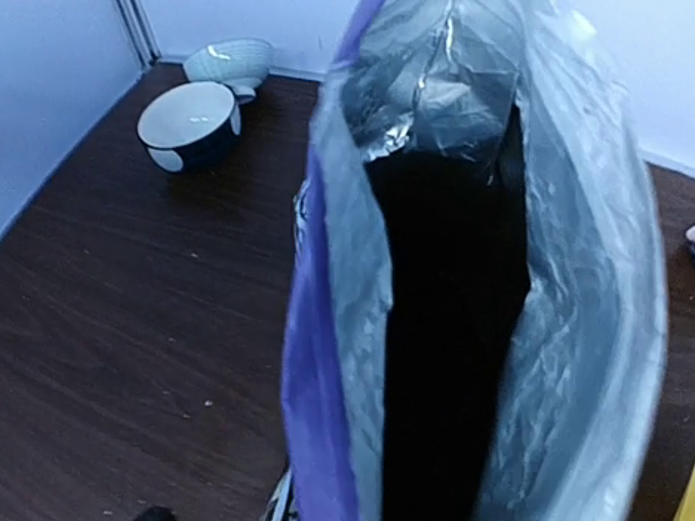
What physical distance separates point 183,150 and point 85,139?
9.22 inches

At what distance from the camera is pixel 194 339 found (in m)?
0.420

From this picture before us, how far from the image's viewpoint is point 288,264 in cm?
45.8

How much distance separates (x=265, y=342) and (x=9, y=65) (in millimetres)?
487

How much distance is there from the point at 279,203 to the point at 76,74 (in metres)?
0.392

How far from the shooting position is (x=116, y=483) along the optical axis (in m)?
0.349

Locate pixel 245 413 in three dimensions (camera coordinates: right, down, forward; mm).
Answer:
(-80, 121, 379)

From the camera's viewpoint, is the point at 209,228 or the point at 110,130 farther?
the point at 110,130

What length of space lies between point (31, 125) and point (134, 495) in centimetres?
49.6

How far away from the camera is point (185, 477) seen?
1.150ft

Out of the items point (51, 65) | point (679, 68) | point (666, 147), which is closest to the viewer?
point (679, 68)

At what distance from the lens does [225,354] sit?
0.409m

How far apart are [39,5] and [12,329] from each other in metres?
0.416

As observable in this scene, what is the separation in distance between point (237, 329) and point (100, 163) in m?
0.318

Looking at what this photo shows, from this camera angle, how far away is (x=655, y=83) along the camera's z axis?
0.456 metres

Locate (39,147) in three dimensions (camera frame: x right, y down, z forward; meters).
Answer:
(-0.417, -0.155, 0.583)

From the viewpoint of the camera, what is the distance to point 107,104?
2.234 ft

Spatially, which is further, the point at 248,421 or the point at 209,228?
the point at 209,228

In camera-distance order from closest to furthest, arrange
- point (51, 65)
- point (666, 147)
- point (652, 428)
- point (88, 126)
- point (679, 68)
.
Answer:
point (652, 428), point (679, 68), point (666, 147), point (51, 65), point (88, 126)

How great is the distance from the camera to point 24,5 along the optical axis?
0.492m

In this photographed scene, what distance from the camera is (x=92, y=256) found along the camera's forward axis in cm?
48.5

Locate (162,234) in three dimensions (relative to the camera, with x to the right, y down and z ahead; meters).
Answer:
(-0.189, -0.027, 0.491)

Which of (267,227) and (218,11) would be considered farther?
(218,11)
